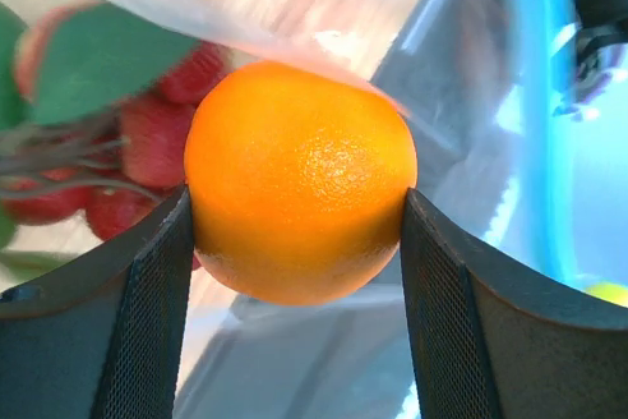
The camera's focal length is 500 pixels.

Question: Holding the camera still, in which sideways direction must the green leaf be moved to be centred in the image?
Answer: right

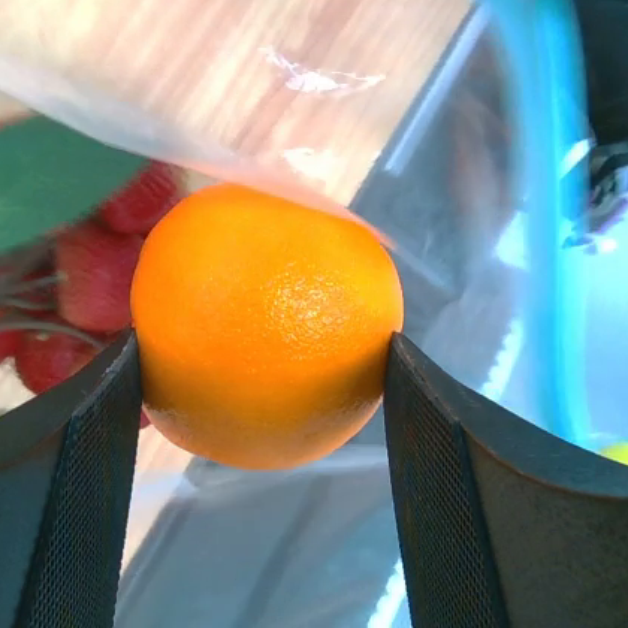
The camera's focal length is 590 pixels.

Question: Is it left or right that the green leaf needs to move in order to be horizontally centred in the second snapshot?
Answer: right

